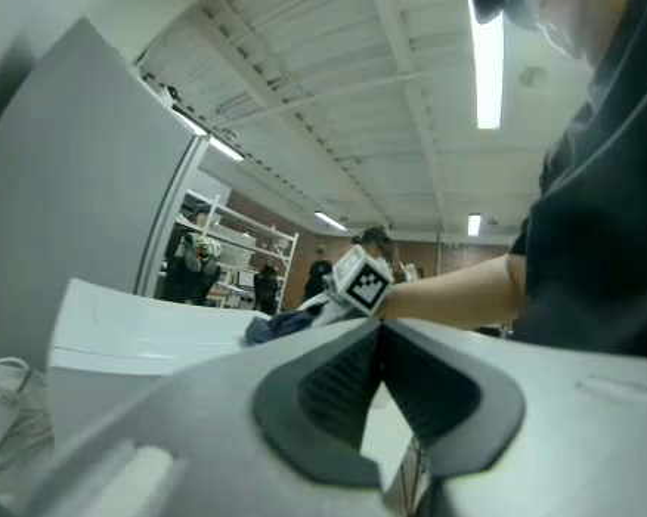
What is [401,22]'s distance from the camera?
35.41 inches

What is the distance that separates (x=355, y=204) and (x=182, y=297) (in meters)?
3.19

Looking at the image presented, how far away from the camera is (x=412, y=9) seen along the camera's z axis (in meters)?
0.82

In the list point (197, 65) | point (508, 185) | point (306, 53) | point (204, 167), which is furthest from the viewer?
point (204, 167)

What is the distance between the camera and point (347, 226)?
447.5 cm

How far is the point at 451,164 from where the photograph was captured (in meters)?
2.41

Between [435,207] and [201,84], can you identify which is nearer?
[201,84]

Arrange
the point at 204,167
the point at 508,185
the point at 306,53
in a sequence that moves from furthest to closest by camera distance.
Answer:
the point at 204,167
the point at 508,185
the point at 306,53

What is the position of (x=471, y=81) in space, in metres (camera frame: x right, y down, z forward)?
(1.212, -1.456, 1.219)

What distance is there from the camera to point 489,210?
3.25 meters

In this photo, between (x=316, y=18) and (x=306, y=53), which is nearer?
(x=316, y=18)

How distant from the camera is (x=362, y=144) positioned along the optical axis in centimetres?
255.7

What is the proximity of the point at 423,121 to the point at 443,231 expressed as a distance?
2778 mm

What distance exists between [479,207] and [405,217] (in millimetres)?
1485

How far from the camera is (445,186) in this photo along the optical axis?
2965 mm

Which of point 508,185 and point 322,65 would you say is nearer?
point 322,65

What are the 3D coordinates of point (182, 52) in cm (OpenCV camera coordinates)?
(-162.5, -200.8, 159.5)

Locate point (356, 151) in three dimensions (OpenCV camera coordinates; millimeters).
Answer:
(419, -1438, 2743)

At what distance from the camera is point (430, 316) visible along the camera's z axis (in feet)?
1.08

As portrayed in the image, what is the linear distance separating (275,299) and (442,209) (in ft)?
9.72

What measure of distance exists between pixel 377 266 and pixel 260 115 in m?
2.55

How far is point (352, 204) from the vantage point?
4151mm

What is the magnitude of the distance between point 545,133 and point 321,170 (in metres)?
3.12
